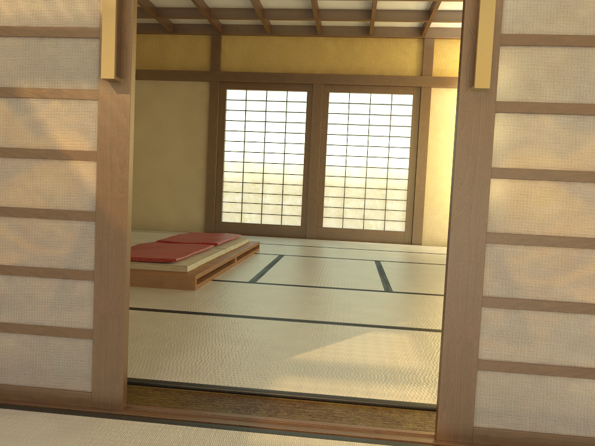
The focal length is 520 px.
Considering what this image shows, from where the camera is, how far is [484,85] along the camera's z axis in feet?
4.46

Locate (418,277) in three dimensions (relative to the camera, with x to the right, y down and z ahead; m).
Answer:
(1.03, 0.46, 4.40)

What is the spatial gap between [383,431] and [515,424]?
14.6 inches

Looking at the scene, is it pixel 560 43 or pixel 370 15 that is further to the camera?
pixel 370 15

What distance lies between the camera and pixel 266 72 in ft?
24.5

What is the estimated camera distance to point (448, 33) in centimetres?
711

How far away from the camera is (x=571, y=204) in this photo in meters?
1.41

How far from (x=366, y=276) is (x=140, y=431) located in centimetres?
304

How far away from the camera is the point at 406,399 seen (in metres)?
1.76

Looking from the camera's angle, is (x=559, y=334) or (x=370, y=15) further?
(x=370, y=15)

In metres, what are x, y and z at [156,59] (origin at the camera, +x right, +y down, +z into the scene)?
(-2.08, -2.42, 7.62)

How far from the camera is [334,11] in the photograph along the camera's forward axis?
6604 mm

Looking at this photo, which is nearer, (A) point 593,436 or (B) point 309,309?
(A) point 593,436

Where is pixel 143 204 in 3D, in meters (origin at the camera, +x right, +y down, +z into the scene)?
(-2.33, -0.28, 7.77)

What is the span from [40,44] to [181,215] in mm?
6273

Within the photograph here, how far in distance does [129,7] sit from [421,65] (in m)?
6.36

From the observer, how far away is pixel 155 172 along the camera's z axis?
7.72m

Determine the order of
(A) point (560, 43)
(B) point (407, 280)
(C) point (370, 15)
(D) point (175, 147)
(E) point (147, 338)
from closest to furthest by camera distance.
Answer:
(A) point (560, 43), (E) point (147, 338), (B) point (407, 280), (C) point (370, 15), (D) point (175, 147)

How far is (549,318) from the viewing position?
143cm

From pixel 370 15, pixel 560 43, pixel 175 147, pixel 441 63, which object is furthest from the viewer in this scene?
pixel 175 147

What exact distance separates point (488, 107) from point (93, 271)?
48.7 inches

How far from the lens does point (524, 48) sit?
1.40m

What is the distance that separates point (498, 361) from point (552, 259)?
32 cm
